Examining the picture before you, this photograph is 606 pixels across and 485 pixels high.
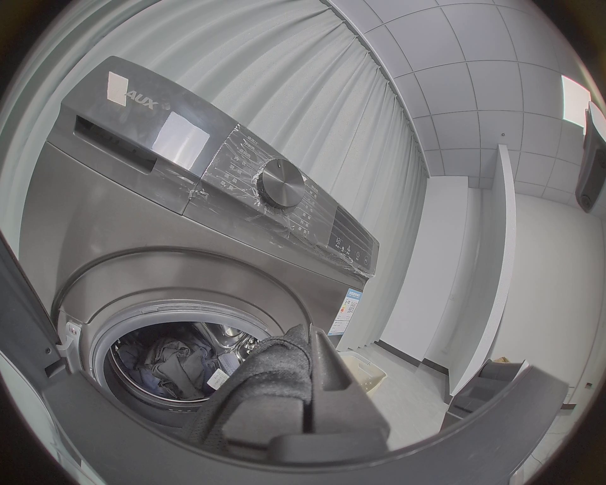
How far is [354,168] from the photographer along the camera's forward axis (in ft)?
3.44

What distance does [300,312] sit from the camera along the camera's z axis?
26.0 centimetres

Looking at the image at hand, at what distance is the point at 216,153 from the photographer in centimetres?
14.2

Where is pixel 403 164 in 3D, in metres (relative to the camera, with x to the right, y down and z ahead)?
(1.154, -0.885, 1.580)

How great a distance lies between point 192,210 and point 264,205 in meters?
0.08

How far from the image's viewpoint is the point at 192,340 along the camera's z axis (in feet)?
1.32

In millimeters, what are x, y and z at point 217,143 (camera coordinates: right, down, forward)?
(-88, -102, 142)

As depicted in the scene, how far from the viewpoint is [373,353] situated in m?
1.67

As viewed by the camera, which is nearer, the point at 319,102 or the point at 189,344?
the point at 189,344

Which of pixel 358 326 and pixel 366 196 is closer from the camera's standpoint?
pixel 366 196

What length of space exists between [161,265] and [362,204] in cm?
120.6

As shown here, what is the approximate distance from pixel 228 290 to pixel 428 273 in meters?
2.55

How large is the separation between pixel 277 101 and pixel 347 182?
633mm

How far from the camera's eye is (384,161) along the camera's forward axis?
1.29 m

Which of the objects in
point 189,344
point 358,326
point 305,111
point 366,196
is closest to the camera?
point 189,344

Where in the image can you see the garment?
(271,366)

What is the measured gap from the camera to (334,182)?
3.121 feet

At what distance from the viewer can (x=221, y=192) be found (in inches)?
5.93
